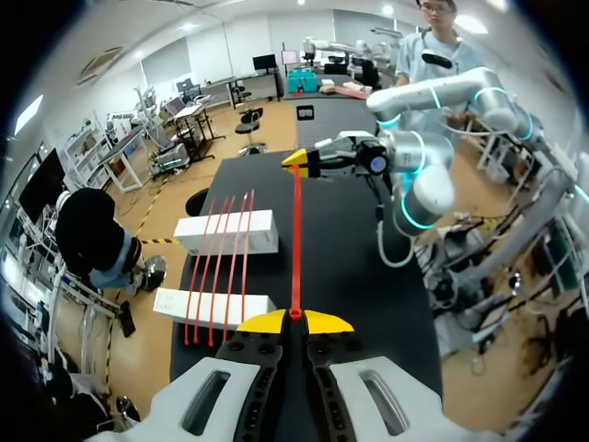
[request] Please tell me the depth of pixel (162,244) as seen from the camera.
[reply] roughly 5.2 feet
[request] Please tell me the depth of pixel (401,295) as seen from the camera.
[reply] roughly 1.4 feet
[request] Please tell me the depth of pixel (392,241) as seen from the camera.
[reply] roughly 1.7 feet
[request] Please tell me the depth of pixel (287,126) as seen from the camera.
[reply] roughly 9.1 feet
[request] Please tell me the depth of pixel (177,160) as seen from the camera.
[reply] roughly 7.1 feet
[request] Please tell me the depth of pixel (171,87) as seen from the camera.
[reply] roughly 11.3 feet
[request] What's the distance to pixel (137,256) from the camera position?
[reply] roughly 3.5 feet
